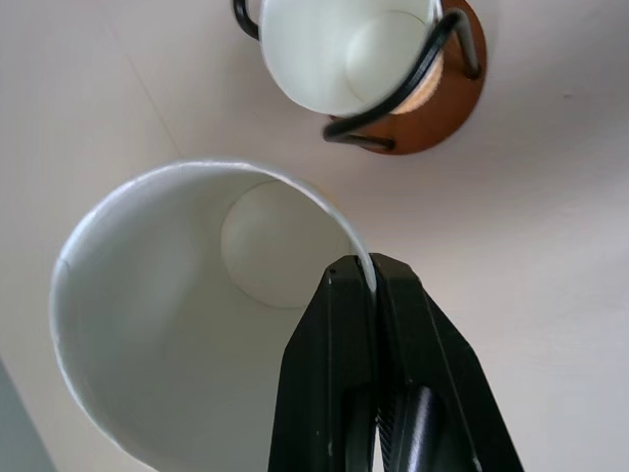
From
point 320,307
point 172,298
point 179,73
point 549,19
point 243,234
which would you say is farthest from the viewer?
point 179,73

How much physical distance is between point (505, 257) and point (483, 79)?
11.4 cm

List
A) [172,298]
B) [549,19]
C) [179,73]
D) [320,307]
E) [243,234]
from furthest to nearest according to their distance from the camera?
[179,73]
[549,19]
[243,234]
[172,298]
[320,307]

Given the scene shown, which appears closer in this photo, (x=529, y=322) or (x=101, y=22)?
(x=529, y=322)

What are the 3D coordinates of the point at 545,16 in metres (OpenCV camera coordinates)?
(0.132, -0.125, 0.226)

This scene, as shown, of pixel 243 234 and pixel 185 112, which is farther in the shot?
pixel 185 112

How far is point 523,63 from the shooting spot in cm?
23.5

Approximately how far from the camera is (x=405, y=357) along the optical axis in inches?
2.41

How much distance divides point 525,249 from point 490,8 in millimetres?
148

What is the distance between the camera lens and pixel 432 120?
0.254 m

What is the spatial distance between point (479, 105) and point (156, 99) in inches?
10.18

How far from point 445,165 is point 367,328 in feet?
0.730

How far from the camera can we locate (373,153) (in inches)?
11.10

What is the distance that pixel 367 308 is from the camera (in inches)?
2.81

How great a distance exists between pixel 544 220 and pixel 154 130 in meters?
0.312

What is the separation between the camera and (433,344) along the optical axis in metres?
0.064

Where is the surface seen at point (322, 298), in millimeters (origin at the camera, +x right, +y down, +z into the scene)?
(1, 11, 72)

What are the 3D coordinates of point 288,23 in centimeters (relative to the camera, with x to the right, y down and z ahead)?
(-1.2, -10.2, 19.1)

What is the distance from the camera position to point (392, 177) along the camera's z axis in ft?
0.922

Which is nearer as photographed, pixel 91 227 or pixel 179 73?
pixel 91 227

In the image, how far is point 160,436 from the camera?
8.5cm

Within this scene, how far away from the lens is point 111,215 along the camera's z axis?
7.9 cm

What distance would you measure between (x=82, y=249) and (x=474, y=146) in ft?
0.782
